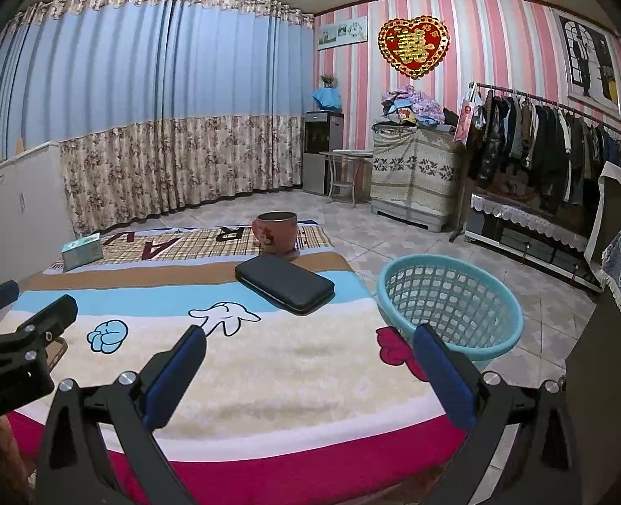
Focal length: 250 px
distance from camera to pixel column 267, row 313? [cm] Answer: Maybe 32.5 cm.
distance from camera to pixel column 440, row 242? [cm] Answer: Maybe 182.4 cm.
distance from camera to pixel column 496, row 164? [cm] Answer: Maybe 138.5 cm.
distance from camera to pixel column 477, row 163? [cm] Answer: Maybe 167.6 cm.
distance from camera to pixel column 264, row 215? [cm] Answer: Maybe 49.8 cm.
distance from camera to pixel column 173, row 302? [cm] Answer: Maybe 33.0 cm.
